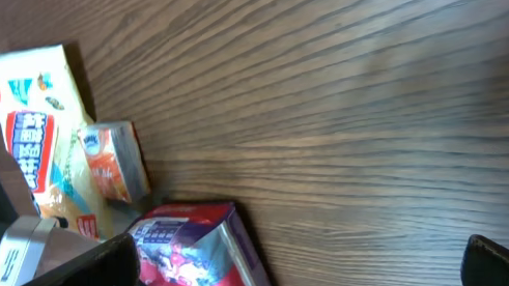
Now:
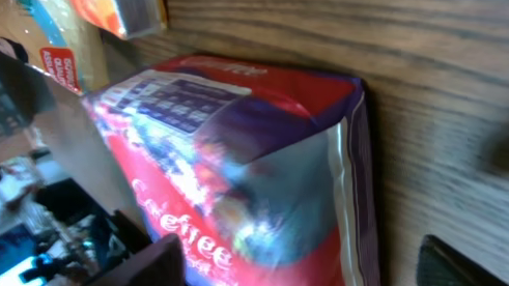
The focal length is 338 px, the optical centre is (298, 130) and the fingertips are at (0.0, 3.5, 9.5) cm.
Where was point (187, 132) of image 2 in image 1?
[166, 243]
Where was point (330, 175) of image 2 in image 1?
[223, 243]
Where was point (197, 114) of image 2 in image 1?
[169, 235]
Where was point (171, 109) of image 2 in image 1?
[158, 236]
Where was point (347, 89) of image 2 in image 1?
[227, 208]
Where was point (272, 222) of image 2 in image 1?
[204, 267]
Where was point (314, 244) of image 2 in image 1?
[224, 273]
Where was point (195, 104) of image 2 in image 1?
[167, 231]
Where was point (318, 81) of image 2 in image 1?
[215, 207]
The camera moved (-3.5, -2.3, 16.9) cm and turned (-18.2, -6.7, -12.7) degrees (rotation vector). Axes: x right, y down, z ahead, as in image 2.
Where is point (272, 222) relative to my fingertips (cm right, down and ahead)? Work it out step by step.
In image 1: (204, 267)
Lens distortion: small
With the camera's turn undone = (204, 267) rotated by (18.2, 6.7, 12.7) degrees = (236, 134)
Disparity in y = 134 - 222 = -88 px
Pixels from centre = 134 - 130 = 4 px
Depth = (focal length × move down - pixels from centre × move ahead) / disparity = (338 × (-2.3) - 4 × 16.9) / (-88) = (-777.4 - 67.6) / (-88) = -845 / (-88) = 9.6 cm
Right of the camera = (x - centre x) × depth / focal length = (272 - 298) × 9.6 / 338 = -0.7 cm
Down from the camera = (y - centre y) × depth / focal length = (222 - 130) × 9.6 / 338 = 2.6 cm
From the fingertips = (right, down, depth) - fingertips = (-0.7, 2.6, 9.6) - (0.0, 3.5, 9.5) = (-0.7, -0.9, 0.1) cm
Between the fingers? yes
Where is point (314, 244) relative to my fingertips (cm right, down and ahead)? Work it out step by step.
In image 1: (224, 273)
Lens distortion: small
With the camera's turn undone = (224, 273) rotated by (18.2, 6.7, 12.7) degrees = (253, 144)
Disparity in y = 144 - 244 = -100 px
Pixels from centre = 144 - 130 = 14 px
Depth = (focal length × move down - pixels from centre × move ahead) / disparity = (338 × (-2.3) - 14 × 16.9) / (-100) = (-777.4 - 236.6) / (-100) = -1014 / (-100) = 10.1 cm
Right of the camera = (x - centre x) × depth / focal length = (314 - 298) × 10.1 / 338 = 0.5 cm
Down from the camera = (y - centre y) × depth / focal length = (244 - 130) × 10.1 / 338 = 3.4 cm
From the fingertips = (right, down, depth) - fingertips = (0.5, 3.4, 10.1) - (0.0, 3.5, 9.5) = (0.5, -0.1, 0.6) cm
Between the fingers? maybe
